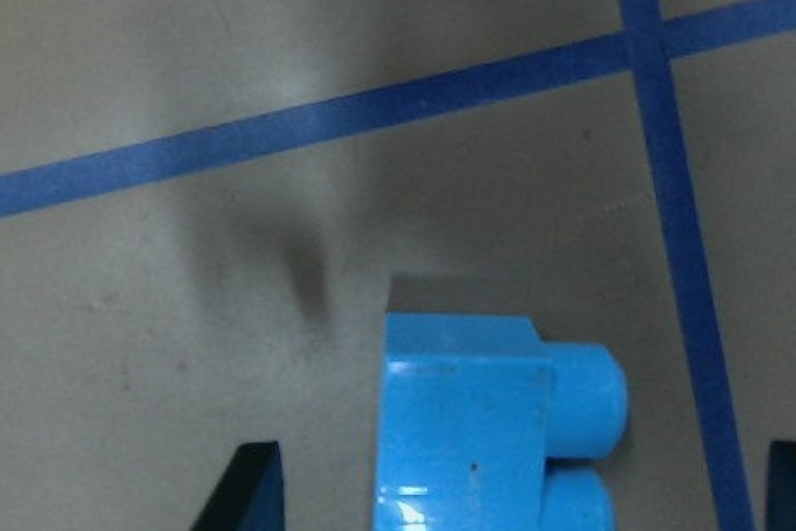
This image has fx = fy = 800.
In this image, how far are the gripper's fingertips from the longer light-blue studded plastic brick in inches? If something is missing from the image, reply "missing".

0.6

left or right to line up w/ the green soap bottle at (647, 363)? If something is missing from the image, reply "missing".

missing

